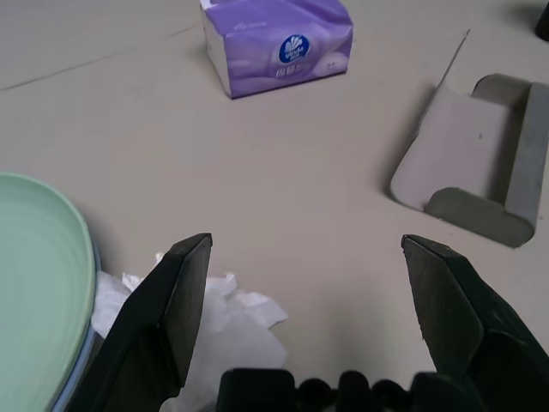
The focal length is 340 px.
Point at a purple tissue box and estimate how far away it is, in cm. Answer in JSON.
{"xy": [279, 44], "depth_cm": 27.4}
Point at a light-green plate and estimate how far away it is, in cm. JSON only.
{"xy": [39, 284], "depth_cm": 17.9}
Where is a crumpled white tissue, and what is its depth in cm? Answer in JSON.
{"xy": [225, 322], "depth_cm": 17.8}
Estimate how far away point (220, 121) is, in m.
0.284
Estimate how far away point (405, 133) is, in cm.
27.0
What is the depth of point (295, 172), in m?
0.245
